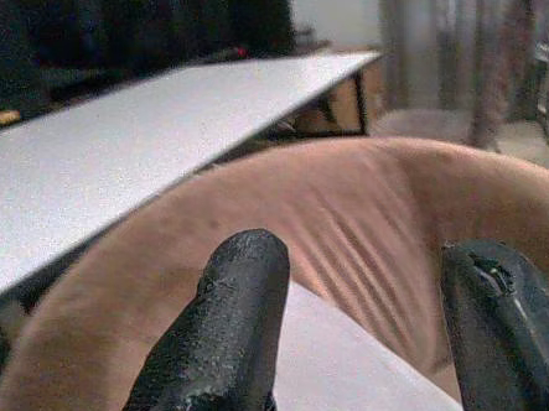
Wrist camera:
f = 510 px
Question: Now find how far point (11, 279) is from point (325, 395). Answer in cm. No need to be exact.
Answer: Roughly 36 cm.

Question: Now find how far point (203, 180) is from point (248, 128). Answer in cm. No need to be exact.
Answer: Roughly 27 cm.

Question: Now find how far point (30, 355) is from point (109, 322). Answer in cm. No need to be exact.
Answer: Roughly 7 cm.

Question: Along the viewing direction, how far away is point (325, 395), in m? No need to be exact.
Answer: Roughly 0.34 m.

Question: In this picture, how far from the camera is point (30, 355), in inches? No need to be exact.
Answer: Roughly 18 in.

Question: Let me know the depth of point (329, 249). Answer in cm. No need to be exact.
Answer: Roughly 65 cm.

